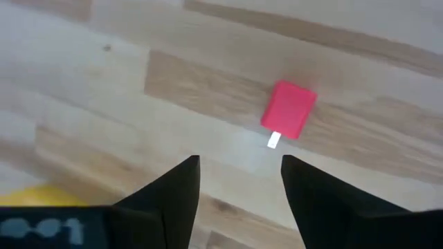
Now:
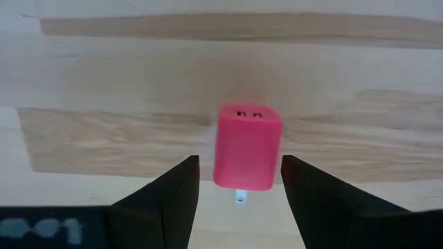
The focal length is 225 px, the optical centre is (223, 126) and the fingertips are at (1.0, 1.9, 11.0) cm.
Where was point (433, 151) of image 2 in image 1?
[428, 159]
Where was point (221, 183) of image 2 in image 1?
[265, 125]
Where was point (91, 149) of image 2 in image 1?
[183, 88]
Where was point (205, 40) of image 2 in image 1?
[284, 35]
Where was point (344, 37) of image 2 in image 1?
[378, 55]
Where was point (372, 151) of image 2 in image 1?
[378, 145]
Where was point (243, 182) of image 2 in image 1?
[279, 129]
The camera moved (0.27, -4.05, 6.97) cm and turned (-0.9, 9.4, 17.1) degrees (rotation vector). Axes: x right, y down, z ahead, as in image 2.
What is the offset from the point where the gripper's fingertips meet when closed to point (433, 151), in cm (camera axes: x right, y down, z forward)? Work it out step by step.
Same point in image 1: (428, 159)
Lens distortion: small
Corrected for the turn = (428, 159) rotated by (0.9, -9.4, -17.1) degrees = (369, 102)
Disparity in x = 369 − 433 = -64 px
Pixels from centre = 369 − 223 = 146 px
Depth = (focal length × move right − pixels from centre × move ahead) ÷ disparity = (225 × 0.27 − 146 × 6.97) ÷ (-64) = (60.75 − 1017.62) ÷ (-64) = -956.87 ÷ (-64) = 15.0 cm
Right of the camera ≈ 14.2 cm
Down from the camera ≈ 1.7 cm
From the fingertips = (right, down, depth) − fingertips = (14.2, 1.7, 15.0) − (1.0, 1.9, 11.0) = (13.2, -0.2, 4.0) cm
Would the fingertips close on that exact spot? no
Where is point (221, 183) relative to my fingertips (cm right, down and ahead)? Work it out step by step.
Same point in image 1: (265, 125)
Lens distortion: small
Corrected for the turn = (265, 125) rotated by (0.9, -9.4, -17.1) degrees = (226, 115)
Disparity in y = 115 − 183 = -68 px
Pixels from centre = 115 − 126 = -11 px
Depth = (focal length × move down − pixels from centre × move ahead) ÷ disparity = (225 × (-4.05) − (-11) × 6.97) ÷ (-68) = (-911.25 − (-76.67)) ÷ (-68) = -834.58 ÷ (-68) = 12.3 cm
Right of the camera = (x − centre x) × depth ÷ focal length = (221 − 223) × 12.3 ÷ 225 = -0.1 cm
Down from the camera = (y − centre y) × depth ÷ focal length = (183 − 126) × 12.3 ÷ 225 = 3.1 cm
From the fingertips = (right, down, depth) − fingertips = (-0.1, 3.1, 12.3) − (1.0, 1.9, 11.0) = (-1.1, 1.2, 1.3) cm
Would the fingertips close on that exact spot? maybe
